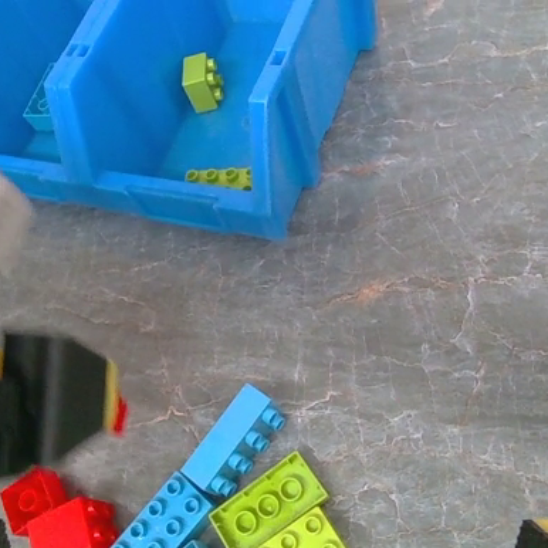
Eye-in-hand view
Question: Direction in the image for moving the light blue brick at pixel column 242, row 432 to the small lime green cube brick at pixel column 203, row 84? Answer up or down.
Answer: up

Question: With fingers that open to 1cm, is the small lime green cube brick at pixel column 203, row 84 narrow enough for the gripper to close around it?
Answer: no

